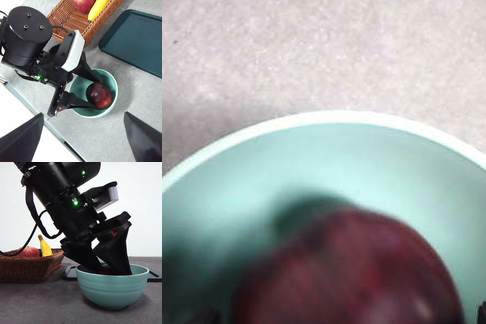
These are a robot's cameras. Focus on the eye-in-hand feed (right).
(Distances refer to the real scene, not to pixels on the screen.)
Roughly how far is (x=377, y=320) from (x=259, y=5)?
0.465 feet

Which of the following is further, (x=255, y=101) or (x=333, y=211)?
(x=255, y=101)

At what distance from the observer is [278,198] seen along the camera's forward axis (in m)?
0.149

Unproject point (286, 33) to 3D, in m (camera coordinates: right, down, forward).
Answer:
(-0.014, -0.049, 0.199)

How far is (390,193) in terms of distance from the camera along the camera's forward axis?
0.153 metres

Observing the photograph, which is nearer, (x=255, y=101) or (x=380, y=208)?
(x=380, y=208)

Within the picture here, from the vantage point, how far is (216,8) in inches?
7.86

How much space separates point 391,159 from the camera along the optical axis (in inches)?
5.53

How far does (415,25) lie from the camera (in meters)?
0.206

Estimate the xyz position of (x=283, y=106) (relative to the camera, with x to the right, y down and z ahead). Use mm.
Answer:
(-15, -20, 188)

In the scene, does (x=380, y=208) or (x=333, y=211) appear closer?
(x=333, y=211)

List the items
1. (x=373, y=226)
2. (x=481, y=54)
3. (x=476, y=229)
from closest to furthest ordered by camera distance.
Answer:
(x=373, y=226) < (x=476, y=229) < (x=481, y=54)

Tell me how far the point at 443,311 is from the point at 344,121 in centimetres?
5.1

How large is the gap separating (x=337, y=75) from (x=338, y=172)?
59mm

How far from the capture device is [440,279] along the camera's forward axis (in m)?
0.114

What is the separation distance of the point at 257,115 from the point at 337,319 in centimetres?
10.2

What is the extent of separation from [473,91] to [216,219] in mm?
116

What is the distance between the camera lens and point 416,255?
0.376ft

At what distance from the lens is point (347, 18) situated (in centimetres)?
20.4

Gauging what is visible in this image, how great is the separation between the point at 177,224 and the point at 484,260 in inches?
3.35

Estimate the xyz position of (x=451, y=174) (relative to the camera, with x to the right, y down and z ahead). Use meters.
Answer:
(0.035, 0.003, 0.135)

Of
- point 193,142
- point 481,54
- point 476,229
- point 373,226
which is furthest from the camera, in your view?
point 481,54

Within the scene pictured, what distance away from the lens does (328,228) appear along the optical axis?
0.385ft
